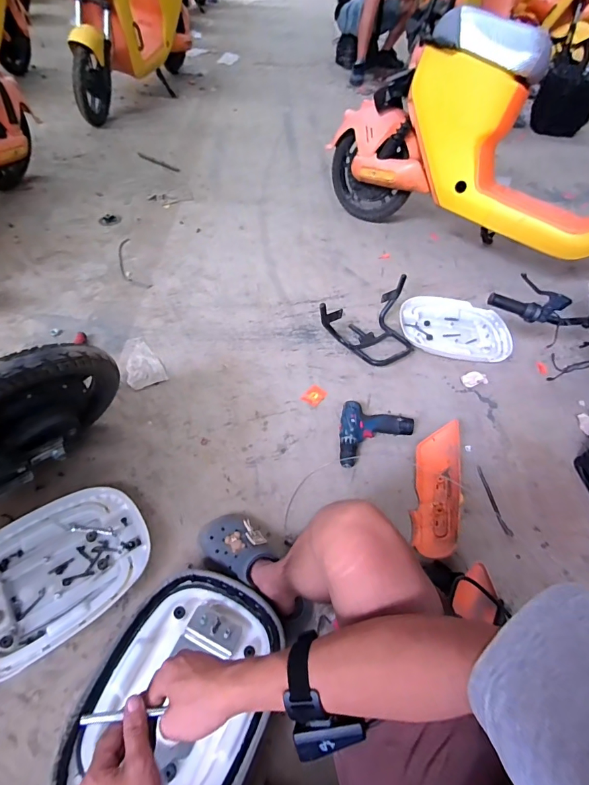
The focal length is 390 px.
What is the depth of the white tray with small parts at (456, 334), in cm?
128.8
